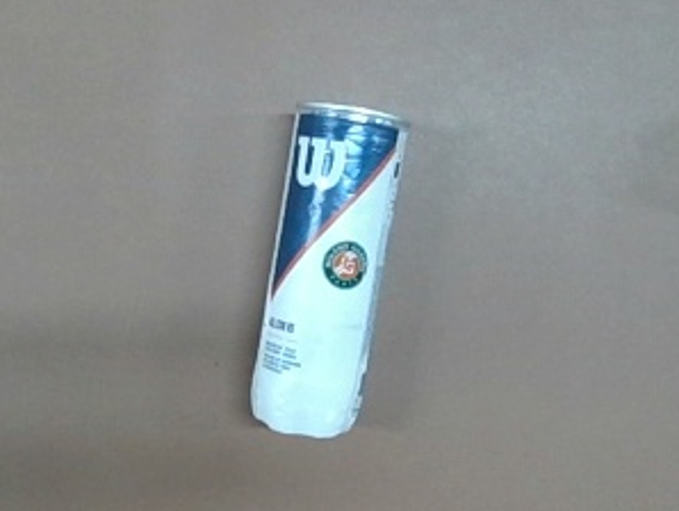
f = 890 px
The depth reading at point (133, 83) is 24 inches.
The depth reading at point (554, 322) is 25 inches.
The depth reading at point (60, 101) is 24 inches.
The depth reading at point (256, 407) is 23 inches.
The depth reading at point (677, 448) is 25 inches.
